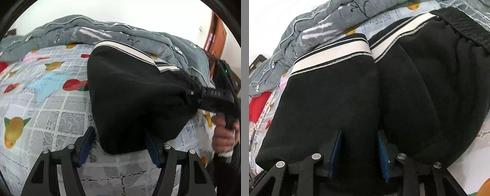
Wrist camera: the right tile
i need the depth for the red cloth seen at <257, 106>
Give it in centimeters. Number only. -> 62.8
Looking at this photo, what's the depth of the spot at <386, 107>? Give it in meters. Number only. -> 0.142
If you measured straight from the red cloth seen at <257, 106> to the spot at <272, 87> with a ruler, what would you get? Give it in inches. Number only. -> 8.5
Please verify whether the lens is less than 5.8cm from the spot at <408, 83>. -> No
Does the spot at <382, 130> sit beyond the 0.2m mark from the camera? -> No
